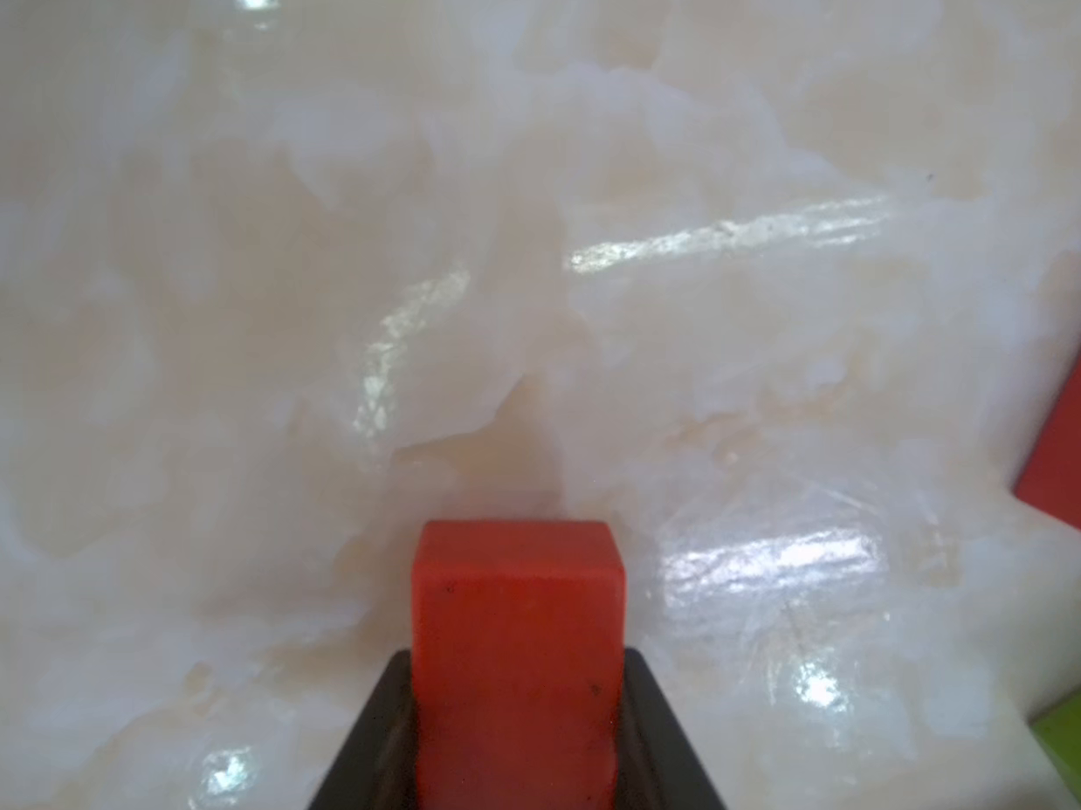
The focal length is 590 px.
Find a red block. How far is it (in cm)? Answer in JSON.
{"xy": [517, 655], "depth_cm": 8.0}
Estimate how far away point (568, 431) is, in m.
0.102
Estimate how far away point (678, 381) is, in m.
0.100
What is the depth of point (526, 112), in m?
0.093
